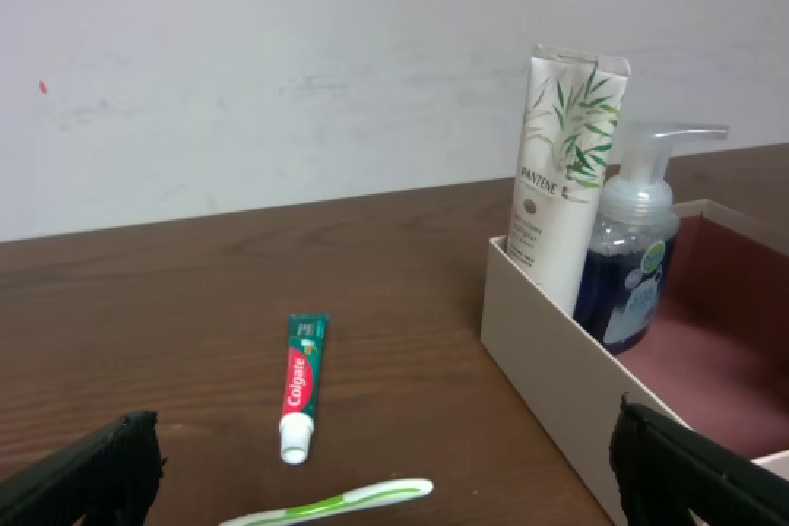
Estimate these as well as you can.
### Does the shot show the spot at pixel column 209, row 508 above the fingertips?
no

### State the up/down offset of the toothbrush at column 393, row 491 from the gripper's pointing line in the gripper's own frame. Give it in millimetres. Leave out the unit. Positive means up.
-154

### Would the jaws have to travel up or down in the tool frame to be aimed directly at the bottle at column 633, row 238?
down

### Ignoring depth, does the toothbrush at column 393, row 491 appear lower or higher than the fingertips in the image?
lower

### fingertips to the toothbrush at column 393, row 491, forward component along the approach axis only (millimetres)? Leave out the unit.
107

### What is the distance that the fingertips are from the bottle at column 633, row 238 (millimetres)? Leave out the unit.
267

